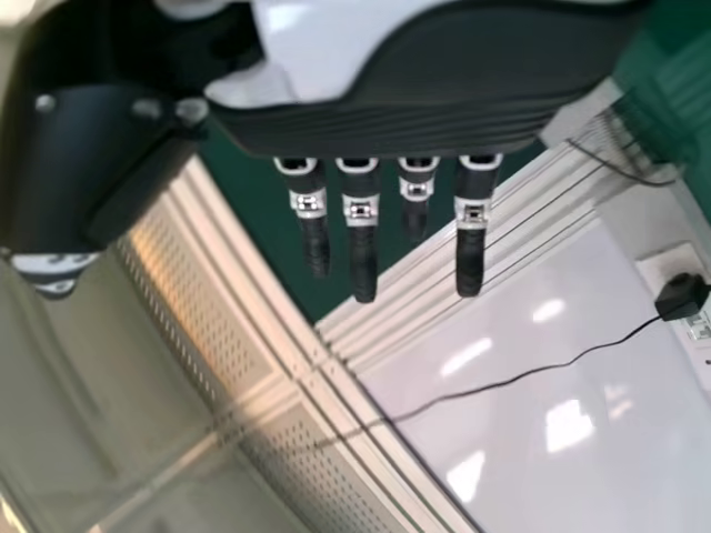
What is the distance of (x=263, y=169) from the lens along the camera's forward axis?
70.7 centimetres

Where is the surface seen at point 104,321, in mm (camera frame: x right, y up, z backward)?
(-606, -120, -804)

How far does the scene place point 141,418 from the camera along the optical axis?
2.540 feet

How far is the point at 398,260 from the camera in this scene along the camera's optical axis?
673mm

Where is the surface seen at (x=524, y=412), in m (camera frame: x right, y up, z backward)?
(0.241, -0.242, -0.650)

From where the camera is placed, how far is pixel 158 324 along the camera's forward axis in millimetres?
912

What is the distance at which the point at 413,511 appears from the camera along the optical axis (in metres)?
0.76

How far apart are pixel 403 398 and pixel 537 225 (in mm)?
381

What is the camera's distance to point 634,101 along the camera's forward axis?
41.5cm

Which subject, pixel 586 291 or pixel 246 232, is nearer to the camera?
pixel 586 291

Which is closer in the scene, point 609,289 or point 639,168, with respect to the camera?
point 639,168

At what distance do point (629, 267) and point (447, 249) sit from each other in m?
0.27

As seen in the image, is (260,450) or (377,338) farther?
(260,450)

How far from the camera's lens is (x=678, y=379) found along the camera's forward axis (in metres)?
0.54

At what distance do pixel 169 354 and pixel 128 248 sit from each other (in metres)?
0.27

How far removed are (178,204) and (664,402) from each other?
944 millimetres

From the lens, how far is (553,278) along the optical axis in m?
0.59

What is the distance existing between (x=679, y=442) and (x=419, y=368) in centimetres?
46.9

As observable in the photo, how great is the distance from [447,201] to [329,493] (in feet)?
2.21

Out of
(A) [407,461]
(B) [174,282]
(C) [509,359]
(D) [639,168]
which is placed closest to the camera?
(D) [639,168]

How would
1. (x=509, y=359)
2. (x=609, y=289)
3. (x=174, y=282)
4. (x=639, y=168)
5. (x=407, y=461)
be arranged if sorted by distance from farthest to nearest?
(x=174, y=282)
(x=407, y=461)
(x=509, y=359)
(x=609, y=289)
(x=639, y=168)

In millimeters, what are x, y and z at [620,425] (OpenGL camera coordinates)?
(392, -259, -591)

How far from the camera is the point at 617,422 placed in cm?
59.2
